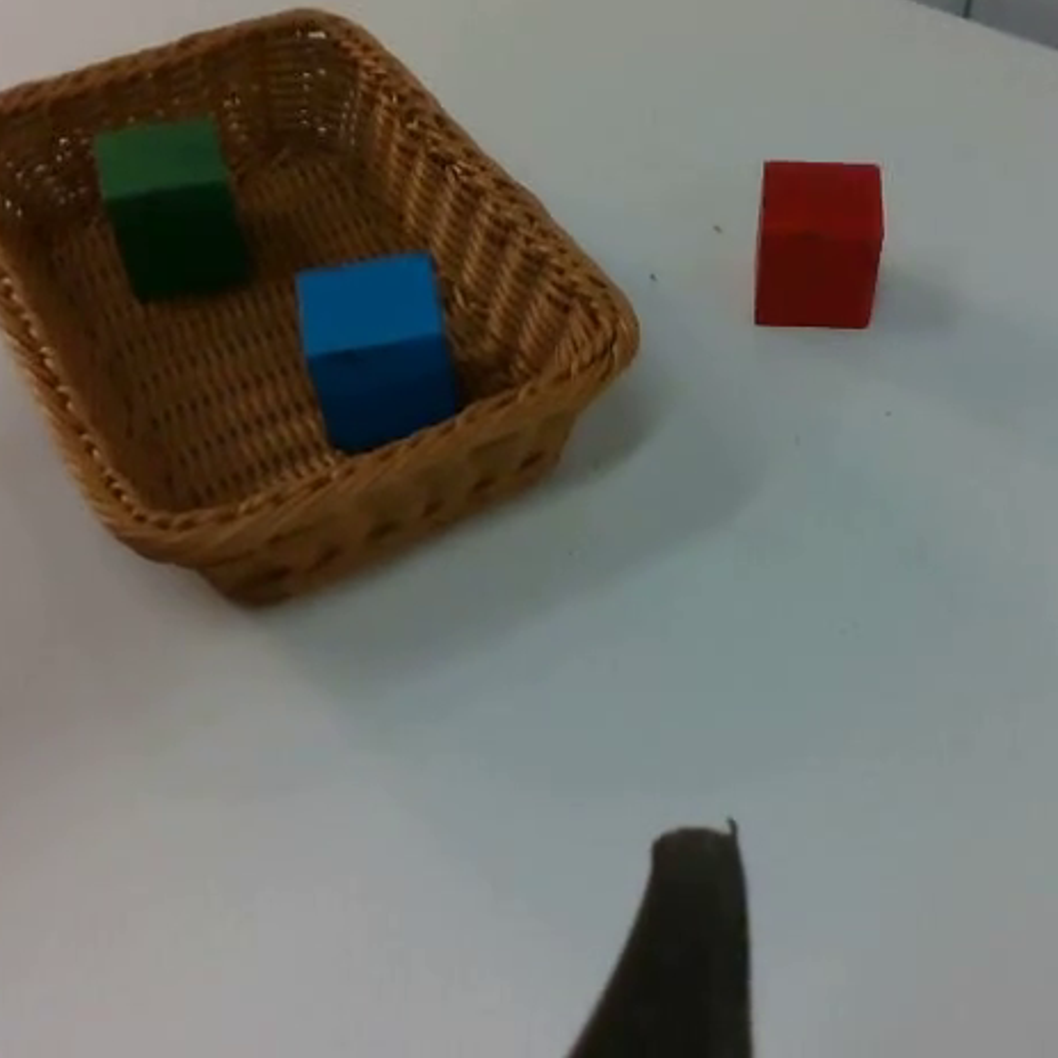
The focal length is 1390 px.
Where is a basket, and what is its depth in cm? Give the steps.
Position in the image: (581, 327)
Endpoints: (39, 403), (501, 167)
Span in pixels = sqrt((501 - 39)**2 + (403 - 167)**2) = 519 px
Real span ~ 19.8 cm
Depth = focal length * real span / span in pixels = 1390 * 19.8 / 519 = 53.0 cm
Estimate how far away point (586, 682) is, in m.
0.471
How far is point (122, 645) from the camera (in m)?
0.482
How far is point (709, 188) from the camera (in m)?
0.656
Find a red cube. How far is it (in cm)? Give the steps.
Position in the image: (816, 241)
Endpoints: (816, 325), (822, 163)
Span in pixels = sqrt((822 - 816)**2 + (325 - 163)**2) = 162 px
Real span ~ 6.6 cm
Depth = focal length * real span / span in pixels = 1390 * 6.6 / 162 = 56.6 cm
